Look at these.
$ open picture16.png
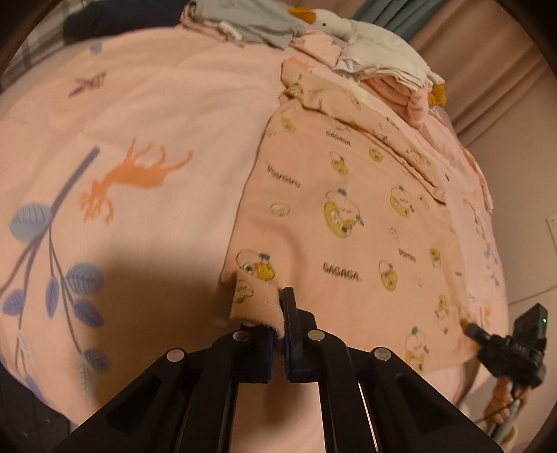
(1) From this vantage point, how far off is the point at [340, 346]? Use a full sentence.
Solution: The distance between the camera and the point at [340, 346] comes out to 7.3 cm.
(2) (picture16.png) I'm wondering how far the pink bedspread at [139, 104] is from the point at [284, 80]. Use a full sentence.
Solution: The direct distance between the point at [284, 80] and the pink bedspread at [139, 104] works out to 21.9 cm.
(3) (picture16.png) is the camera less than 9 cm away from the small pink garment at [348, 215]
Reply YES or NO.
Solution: NO
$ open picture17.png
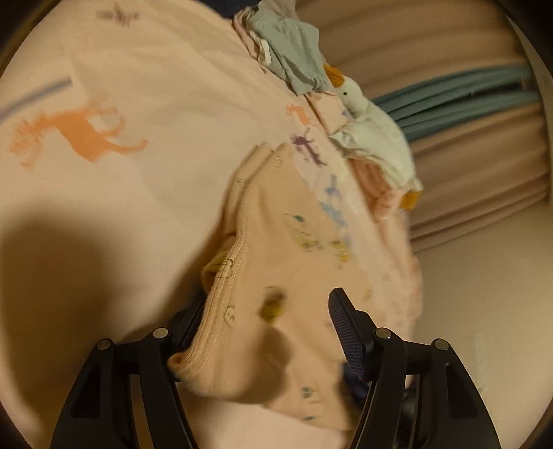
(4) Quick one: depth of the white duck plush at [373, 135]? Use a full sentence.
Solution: The white duck plush at [373, 135] sits 55.0 cm from the camera.
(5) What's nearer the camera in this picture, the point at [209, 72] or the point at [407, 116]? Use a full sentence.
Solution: Of the point at [209, 72] and the point at [407, 116], nearest the camera position is the point at [209, 72].
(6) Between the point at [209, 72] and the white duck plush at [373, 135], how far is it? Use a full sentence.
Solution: The Euclidean distance from the white duck plush at [373, 135] to the point at [209, 72] measures 52.2 cm.
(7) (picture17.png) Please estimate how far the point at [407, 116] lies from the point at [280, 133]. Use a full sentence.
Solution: A straight line from the point at [407, 116] to the point at [280, 133] would be 124.1 cm long.
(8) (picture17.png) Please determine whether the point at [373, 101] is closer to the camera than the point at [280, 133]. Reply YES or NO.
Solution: NO
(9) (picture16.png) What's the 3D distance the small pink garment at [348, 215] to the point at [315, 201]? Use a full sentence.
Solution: The 3D distance between the small pink garment at [348, 215] and the point at [315, 201] comes to 3.4 cm.
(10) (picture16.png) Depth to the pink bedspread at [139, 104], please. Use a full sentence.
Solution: The pink bedspread at [139, 104] is at a depth of 15.8 cm.
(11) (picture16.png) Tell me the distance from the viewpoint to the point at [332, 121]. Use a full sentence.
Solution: The distance between the lens and the point at [332, 121] is 26.9 cm.
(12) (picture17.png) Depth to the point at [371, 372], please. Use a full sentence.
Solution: From where the picture was taken, the point at [371, 372] is about 6.6 cm away.
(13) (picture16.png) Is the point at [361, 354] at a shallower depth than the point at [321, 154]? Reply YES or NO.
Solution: YES
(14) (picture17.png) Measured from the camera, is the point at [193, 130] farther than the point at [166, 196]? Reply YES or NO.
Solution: YES
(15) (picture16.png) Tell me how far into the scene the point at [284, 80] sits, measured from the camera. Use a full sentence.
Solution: The point at [284, 80] lies at roughly 27.1 cm from the camera.
